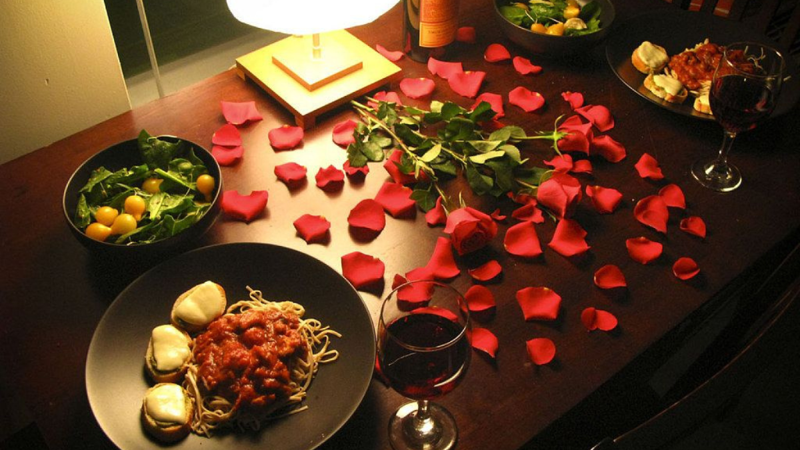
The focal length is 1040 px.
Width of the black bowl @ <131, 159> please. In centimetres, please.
16.1
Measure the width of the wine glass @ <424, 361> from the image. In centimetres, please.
8.4
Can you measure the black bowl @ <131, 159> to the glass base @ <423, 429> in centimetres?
45.0
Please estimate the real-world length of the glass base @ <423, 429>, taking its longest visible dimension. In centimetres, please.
6.4
